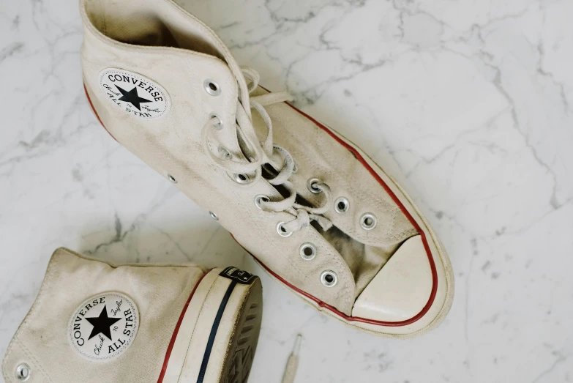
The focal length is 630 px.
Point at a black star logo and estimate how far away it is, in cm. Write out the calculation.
Pixel: (132, 97)
Edges: (115, 87), (150, 102)
Size in the image = sqrt((150 - 115)^2 + (102 - 87)^2) = 38 px
True size: about 2.7 cm
Depth = focal length * true size / size in the image = 630 * 2.7 / 38 = 44.8 cm
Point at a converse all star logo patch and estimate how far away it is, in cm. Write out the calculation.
Pixel: (104, 325)
Edges: (75, 348), (133, 302)
Size in the image = sqrt((133 - 75)^2 + (348 - 302)^2) = 74 px
True size: about 5.7 cm
Depth = focal length * true size / size in the image = 630 * 5.7 / 74 = 48.5 cm
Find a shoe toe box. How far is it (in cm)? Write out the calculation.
Pixel: (398, 285)
Edges: (370, 319), (425, 250)
Size in the image = sqrt((425 - 370)^2 + (319 - 250)^2) = 88 px
True size: about 7.0 cm
Depth = focal length * true size / size in the image = 630 * 7.0 / 88 = 50.1 cm
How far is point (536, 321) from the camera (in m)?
0.565
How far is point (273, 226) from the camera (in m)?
0.501
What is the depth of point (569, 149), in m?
0.573
